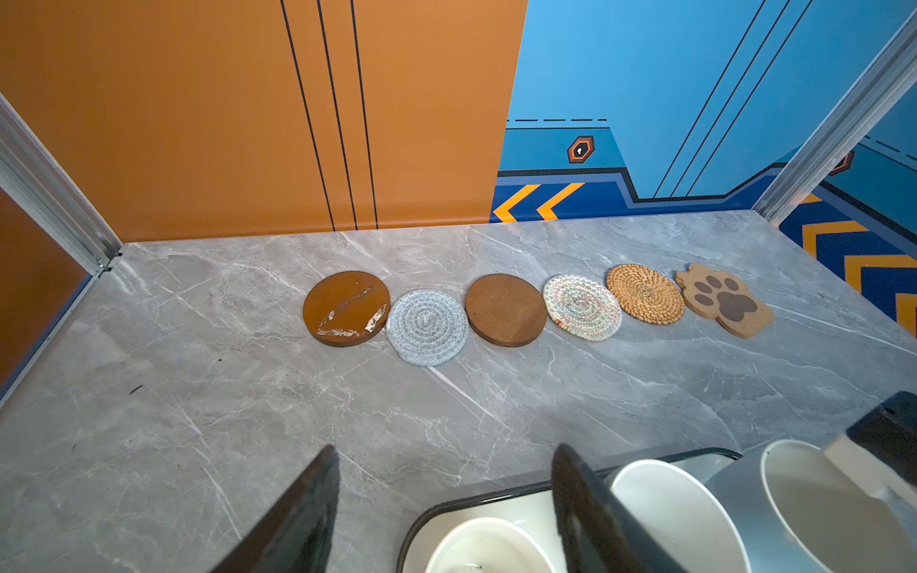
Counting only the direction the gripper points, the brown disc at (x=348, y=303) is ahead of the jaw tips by 29.9 cm.
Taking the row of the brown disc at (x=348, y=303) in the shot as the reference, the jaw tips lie below it.
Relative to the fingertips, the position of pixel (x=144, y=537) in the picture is lower.
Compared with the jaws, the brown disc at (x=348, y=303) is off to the left.
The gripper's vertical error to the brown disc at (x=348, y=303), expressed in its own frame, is 12.2 cm down.
